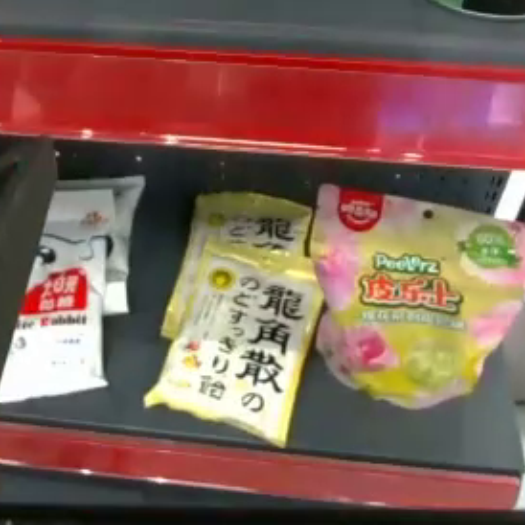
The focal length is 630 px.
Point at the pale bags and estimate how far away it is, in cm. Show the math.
Pixel: (248, 315)
Edge pixels: (184, 318), (306, 355)
Size in pixels = sqrt((306 - 184)^2 + (355 - 318)^2) = 127 px
Physical size ≈ 12.1 cm
Distance from the camera = focal length * physical size / size in pixels = 630 * 12.1 / 127 = 60.0 cm
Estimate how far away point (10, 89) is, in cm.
25.7
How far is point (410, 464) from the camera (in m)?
0.546
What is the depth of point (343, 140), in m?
0.251
